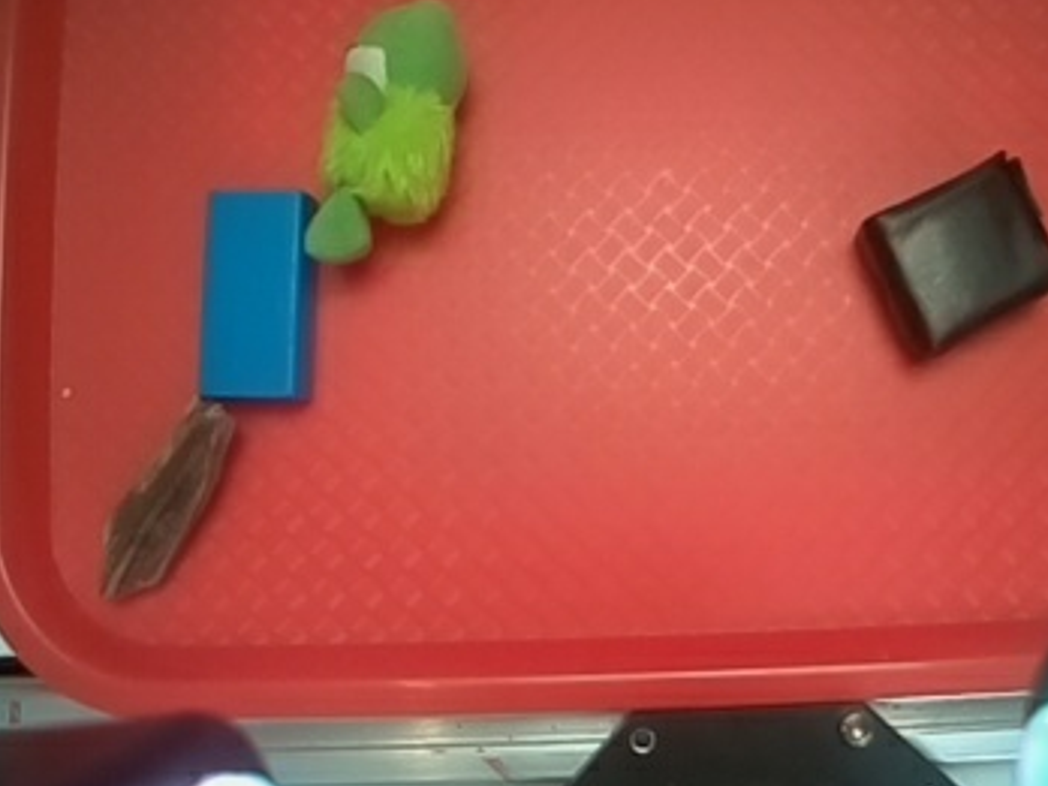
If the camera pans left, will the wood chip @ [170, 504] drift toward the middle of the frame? Yes
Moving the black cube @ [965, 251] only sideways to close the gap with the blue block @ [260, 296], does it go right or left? Left
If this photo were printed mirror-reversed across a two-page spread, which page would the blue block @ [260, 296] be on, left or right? Right
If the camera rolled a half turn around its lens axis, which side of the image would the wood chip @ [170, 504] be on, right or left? Right
